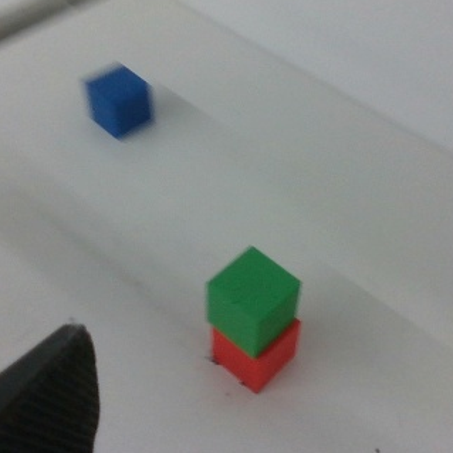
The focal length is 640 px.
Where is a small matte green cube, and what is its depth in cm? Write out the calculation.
Position in the image: (253, 288)
Edge pixels: (220, 332), (283, 269)
Size in the image = √((283 - 220)² + (332 - 269)²) = 89 px
Actual size ≈ 7.0 cm
Depth = focal length · actual size / size in the image = 640 · 7.0 / 89 = 50.3 cm
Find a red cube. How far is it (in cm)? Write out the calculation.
Position in the image: (253, 371)
Edge pixels: (218, 362), (294, 354)
Size in the image = √((294 - 218)² + (362 - 354)²) = 76 px
Actual size ≈ 6.2 cm
Depth = focal length · actual size / size in the image = 640 · 6.2 / 76 = 52.2 cm
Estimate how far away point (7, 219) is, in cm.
61.4
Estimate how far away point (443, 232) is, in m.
0.65
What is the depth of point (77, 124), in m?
0.70
